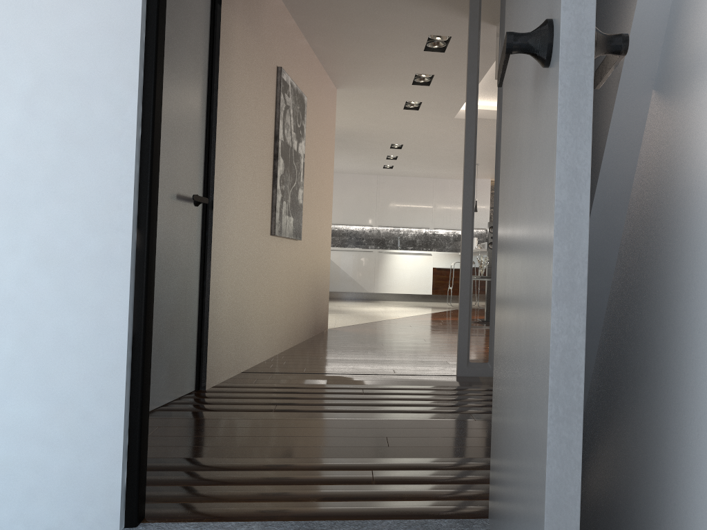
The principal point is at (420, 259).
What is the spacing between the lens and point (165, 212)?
2.71m

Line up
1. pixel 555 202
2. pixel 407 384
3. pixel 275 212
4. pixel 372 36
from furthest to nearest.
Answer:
pixel 372 36, pixel 275 212, pixel 407 384, pixel 555 202

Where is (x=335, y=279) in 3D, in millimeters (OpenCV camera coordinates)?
(-1644, 403, 11730)

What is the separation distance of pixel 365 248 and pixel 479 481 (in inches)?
420

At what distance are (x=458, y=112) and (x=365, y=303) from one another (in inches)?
180

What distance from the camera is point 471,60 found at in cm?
383

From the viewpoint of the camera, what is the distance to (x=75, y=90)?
147cm

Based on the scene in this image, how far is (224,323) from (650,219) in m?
2.86

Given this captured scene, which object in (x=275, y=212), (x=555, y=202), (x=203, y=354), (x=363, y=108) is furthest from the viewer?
(x=363, y=108)

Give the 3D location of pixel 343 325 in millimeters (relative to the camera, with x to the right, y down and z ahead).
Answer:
(-852, 736, 6730)

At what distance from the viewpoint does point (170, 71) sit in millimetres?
2721

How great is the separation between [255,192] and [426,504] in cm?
258

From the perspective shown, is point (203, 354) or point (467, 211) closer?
point (203, 354)

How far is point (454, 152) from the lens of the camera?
950 centimetres

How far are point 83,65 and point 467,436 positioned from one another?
182cm

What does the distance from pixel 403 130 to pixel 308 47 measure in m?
3.16

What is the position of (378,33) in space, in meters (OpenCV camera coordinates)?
(-0.33, -1.77, 4.78)

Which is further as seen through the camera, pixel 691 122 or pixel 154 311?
pixel 154 311

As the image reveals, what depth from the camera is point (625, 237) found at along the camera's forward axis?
1.05 meters

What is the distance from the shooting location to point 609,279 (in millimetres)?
1132

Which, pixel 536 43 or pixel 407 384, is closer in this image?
pixel 536 43

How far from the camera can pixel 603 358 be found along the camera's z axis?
1178 mm

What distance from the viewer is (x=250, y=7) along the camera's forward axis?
359 centimetres
